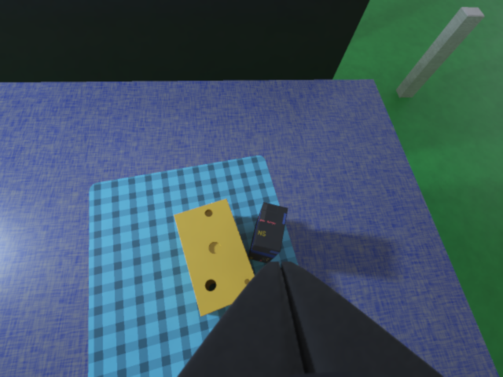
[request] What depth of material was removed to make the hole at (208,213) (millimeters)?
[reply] 6
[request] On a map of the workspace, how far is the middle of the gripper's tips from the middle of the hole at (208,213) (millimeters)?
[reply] 101
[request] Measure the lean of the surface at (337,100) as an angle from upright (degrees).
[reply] 90
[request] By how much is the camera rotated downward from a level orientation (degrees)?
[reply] 65
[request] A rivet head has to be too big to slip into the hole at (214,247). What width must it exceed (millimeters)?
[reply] 14
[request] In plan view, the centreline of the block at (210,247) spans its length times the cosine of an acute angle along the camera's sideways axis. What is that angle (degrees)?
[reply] 69
